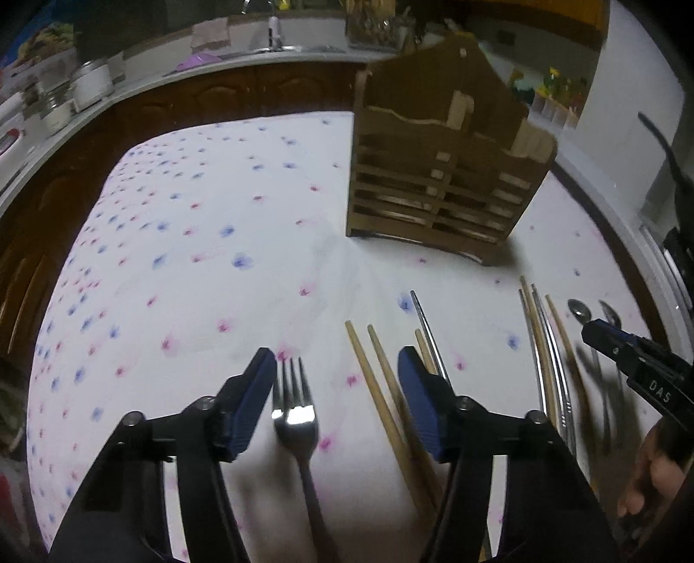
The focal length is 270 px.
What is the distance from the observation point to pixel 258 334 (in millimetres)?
173

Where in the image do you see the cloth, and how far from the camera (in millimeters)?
(195, 225), 229 millimeters

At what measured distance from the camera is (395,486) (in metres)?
0.12

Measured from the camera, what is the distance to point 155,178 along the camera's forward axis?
28.2 cm

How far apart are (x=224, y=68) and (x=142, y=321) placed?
42.76 inches

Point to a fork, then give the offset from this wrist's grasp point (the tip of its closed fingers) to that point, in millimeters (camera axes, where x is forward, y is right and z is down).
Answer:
[295, 416], offset (13, -23, 43)

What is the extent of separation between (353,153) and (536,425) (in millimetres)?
183

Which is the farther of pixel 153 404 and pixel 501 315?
pixel 501 315

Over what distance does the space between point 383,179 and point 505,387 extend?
0.18m

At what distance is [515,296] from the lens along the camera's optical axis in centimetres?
20.4

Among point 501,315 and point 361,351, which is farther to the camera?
point 501,315

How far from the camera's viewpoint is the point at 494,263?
224mm

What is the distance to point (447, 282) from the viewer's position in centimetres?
20.8

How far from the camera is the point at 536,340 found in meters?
0.18

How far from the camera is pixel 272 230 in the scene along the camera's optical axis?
22.9 centimetres

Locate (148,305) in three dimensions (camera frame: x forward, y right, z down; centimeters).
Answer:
(17.7, -15.0, 1.7)

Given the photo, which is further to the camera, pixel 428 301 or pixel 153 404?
pixel 428 301

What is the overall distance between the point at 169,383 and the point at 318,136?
348 mm

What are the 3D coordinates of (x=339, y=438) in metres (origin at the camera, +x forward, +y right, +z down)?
(0.139, 0.003, 0.090)
